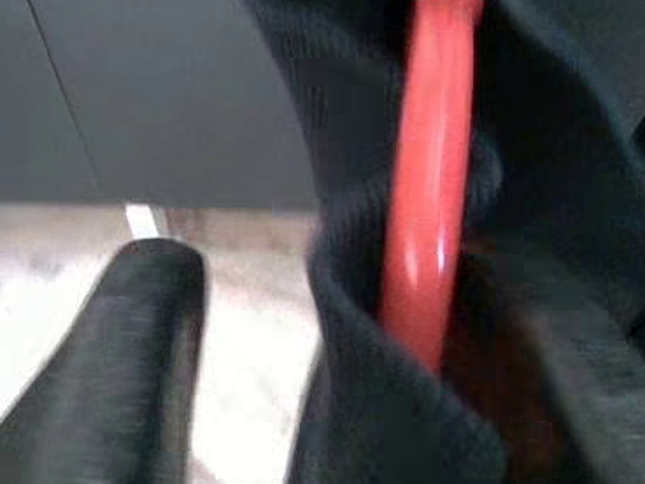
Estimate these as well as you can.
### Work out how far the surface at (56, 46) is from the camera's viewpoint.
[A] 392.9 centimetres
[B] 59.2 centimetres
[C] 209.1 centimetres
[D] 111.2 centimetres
B

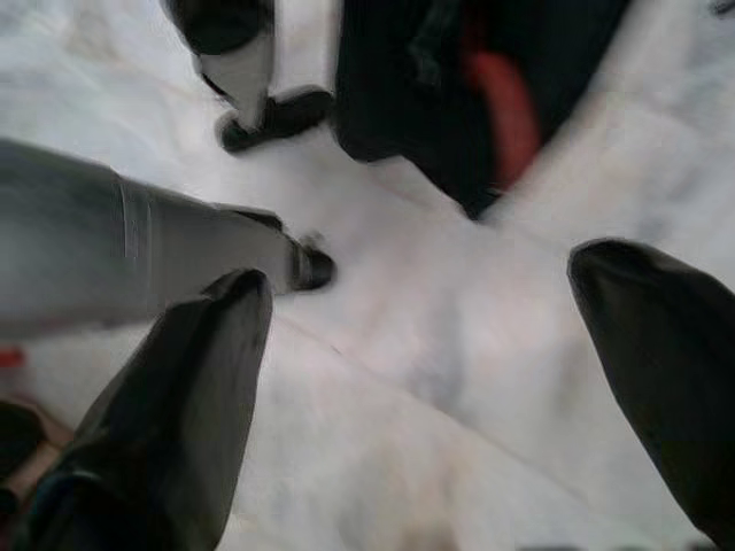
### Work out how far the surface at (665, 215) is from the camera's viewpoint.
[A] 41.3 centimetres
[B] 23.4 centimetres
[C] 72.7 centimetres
C

